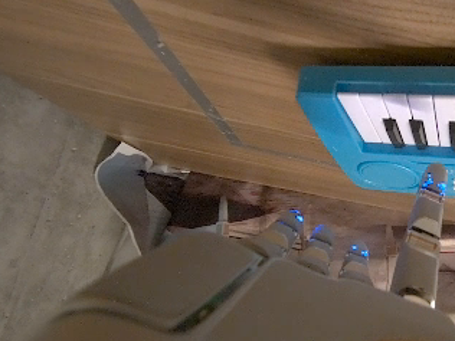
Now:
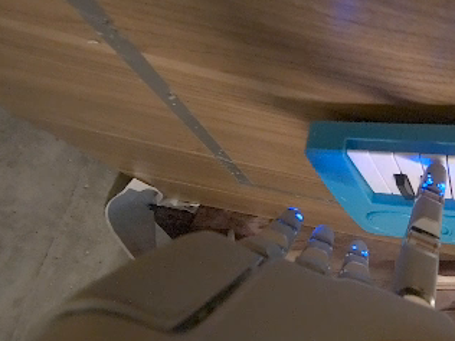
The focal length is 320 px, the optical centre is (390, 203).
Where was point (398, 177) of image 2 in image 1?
[387, 122]
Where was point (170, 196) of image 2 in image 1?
[160, 162]
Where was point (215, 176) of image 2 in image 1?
[205, 137]
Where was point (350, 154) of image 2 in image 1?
[340, 97]
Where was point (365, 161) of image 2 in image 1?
[354, 106]
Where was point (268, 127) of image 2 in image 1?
[259, 77]
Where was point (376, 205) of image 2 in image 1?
[367, 154]
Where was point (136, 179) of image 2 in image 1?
[124, 143]
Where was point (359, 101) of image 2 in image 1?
[348, 45]
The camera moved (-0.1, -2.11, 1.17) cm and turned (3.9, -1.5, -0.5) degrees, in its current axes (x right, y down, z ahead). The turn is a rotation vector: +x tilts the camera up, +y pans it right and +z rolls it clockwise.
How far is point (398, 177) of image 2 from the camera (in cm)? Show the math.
In image 1: (387, 122)
Lens distortion: small, but non-square pixels can throw off triangulation
Depth ≈ 22.1 cm
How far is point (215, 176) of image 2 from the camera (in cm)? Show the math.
In image 1: (205, 137)
Lens distortion: small, but non-square pixels can throw off triangulation
Depth ≈ 44.1 cm
